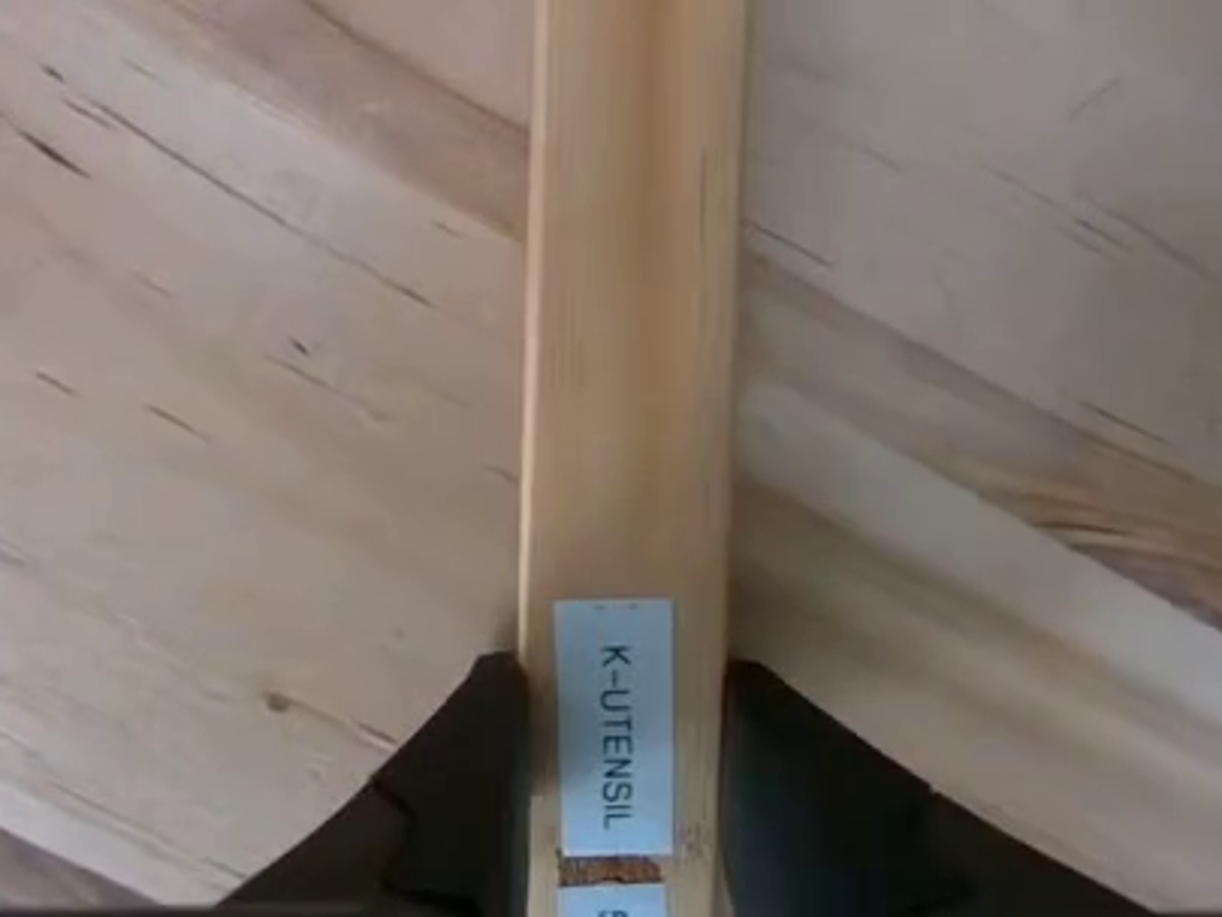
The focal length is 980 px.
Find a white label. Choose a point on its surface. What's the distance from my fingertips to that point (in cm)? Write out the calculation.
Where the fingertips would meet: pixel (640, 722), depth ≈ 11.0 cm
White label: pixel (614, 631), depth ≈ 9.1 cm
Ahead = object depth − fingertip depth = 9.1 − 11.0 = -1.9 cm
Right of the fingertips ≈ -0.4 cm
Down from the fingertips ≈ -1.2 cm
Distance = √(ahead² + right² + down²) = √((-1.9)² + (-0.4)² + (-1.2)²) = 2.3 cm
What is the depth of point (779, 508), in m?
0.086
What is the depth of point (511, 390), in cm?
8.6
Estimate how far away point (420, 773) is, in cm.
7.7
